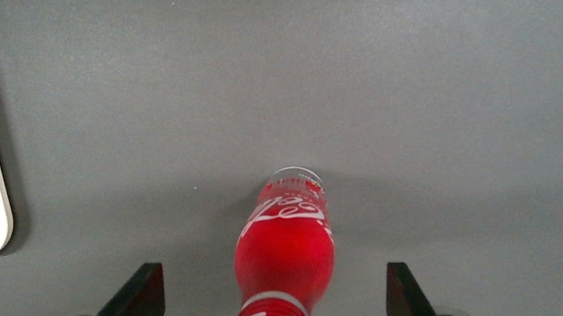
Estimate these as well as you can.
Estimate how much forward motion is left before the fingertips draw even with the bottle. Roughly 14 mm.
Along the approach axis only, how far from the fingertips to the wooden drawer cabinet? Not visible.
